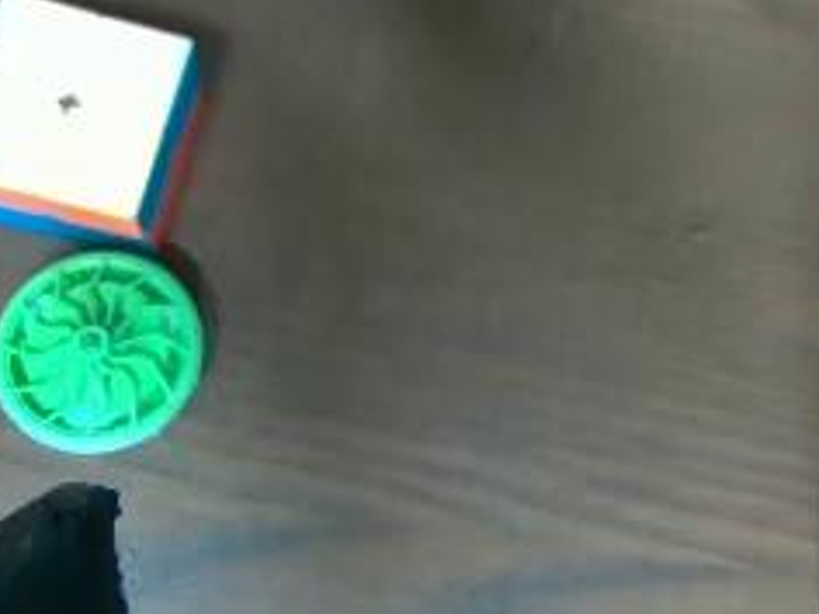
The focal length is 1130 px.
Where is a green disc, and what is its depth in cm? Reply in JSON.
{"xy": [98, 348], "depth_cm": 28.7}
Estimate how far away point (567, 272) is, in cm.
34.9
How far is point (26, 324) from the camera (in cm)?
28.6
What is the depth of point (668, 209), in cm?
36.3
